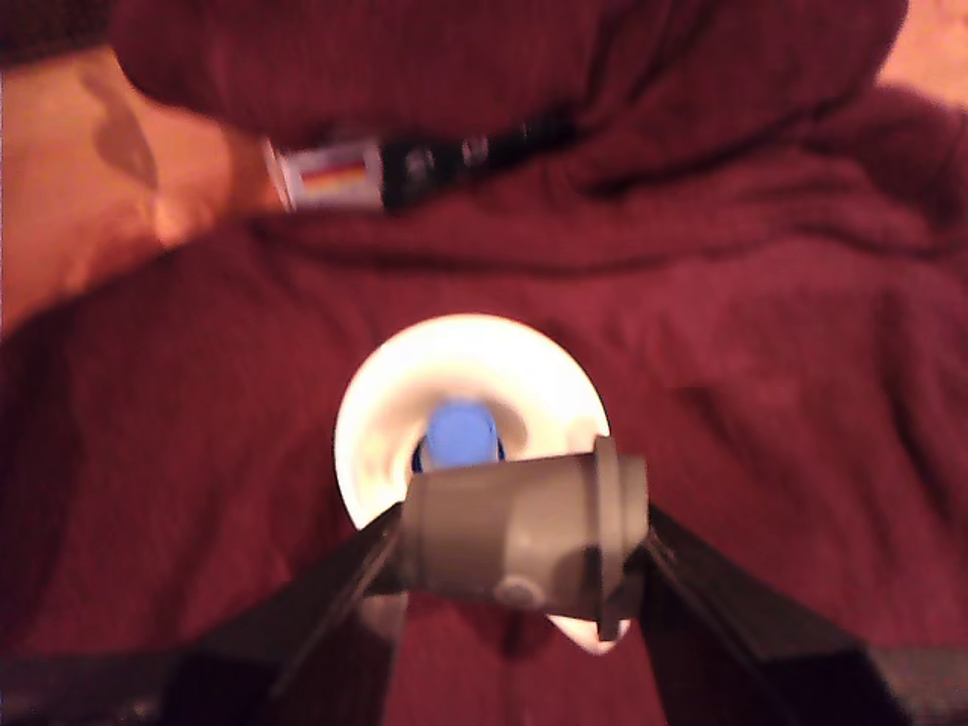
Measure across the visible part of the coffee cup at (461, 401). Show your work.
Actual size: about 7.9 cm
Opposite edges: (335, 444), (575, 363)
Size in the image = sqrt((575 - 335)^2 + (444 - 363)^2) = 253 px
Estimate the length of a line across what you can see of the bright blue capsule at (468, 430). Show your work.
Actual size: about 2.4 cm
Opposite edges: (426, 436), (495, 427)
Size in the image = sqrt((495 - 426)^2 + (436 - 427)^2) = 70 px
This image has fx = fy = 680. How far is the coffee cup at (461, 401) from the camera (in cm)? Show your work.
Distance = focal length * actual size / size in the image = 680 * 7.9 / 253 = 21.2 cm
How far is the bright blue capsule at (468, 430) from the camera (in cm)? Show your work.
Distance = focal length * actual size / size in the image = 680 * 2.4 / 70 = 23.3 cm
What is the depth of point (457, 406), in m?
0.238
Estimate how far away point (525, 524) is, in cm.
11.5
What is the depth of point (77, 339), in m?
0.271
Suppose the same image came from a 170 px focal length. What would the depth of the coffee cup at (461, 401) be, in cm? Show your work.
Distance = focal length * actual size / size in the image = 170 * 7.9 / 253 = 5.3 cm
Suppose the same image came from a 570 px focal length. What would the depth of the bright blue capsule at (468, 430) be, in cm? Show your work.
Distance = focal length * actual size / size in the image = 570 * 2.4 / 70 = 19.5 cm
